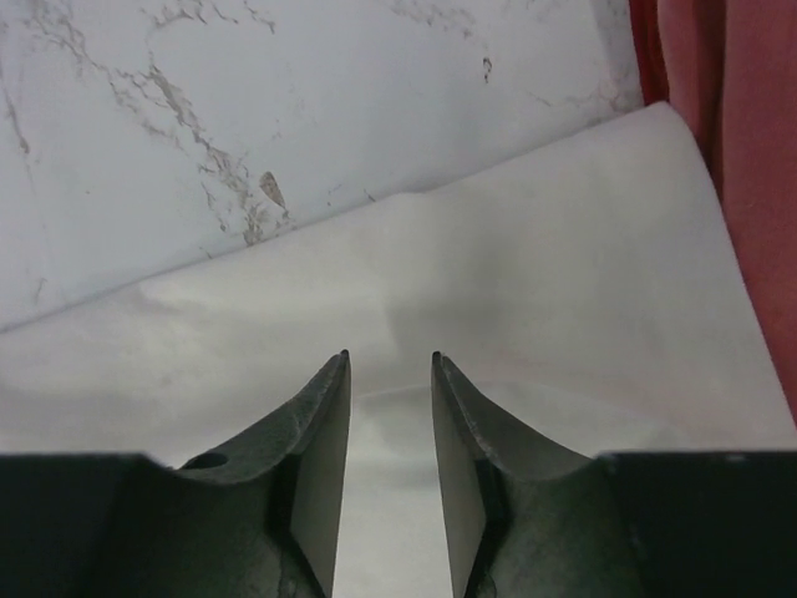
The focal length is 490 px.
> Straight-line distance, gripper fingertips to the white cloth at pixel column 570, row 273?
7.5 cm
